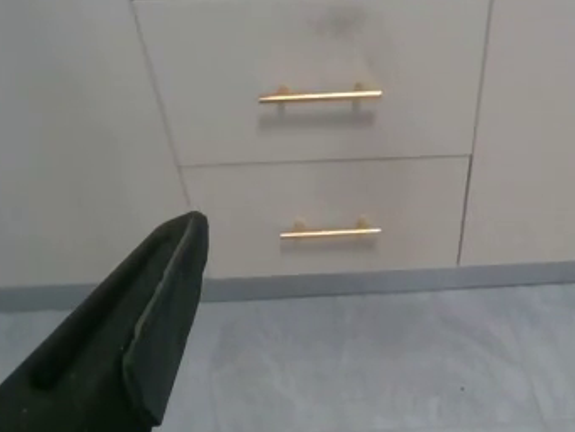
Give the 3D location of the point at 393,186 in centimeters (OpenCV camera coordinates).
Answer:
(14.9, -4.1, 76.0)

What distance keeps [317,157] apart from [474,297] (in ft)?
1.204

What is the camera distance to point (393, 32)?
24.51 inches

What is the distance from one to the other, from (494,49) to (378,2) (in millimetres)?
149

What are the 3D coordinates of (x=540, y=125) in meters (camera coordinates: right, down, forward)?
(0.331, -0.119, 0.687)

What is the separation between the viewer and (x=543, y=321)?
2.725 feet

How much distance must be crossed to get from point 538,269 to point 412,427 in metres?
0.340

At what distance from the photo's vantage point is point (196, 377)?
838 millimetres

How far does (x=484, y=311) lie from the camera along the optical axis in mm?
854

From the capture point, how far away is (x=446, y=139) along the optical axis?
0.706 m

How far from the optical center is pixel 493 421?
2.453 ft

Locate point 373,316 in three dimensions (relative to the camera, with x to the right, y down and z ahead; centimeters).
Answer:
(13.7, 16.0, 86.3)

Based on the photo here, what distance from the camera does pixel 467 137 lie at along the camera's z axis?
2.304 feet

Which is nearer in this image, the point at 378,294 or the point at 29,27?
the point at 29,27

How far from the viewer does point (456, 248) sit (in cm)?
84.1

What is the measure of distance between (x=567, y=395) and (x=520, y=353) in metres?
0.091

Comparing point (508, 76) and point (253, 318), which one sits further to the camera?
point (253, 318)

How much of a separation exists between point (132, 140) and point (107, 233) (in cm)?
17.4

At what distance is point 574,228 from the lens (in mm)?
796

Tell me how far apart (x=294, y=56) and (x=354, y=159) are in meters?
0.160
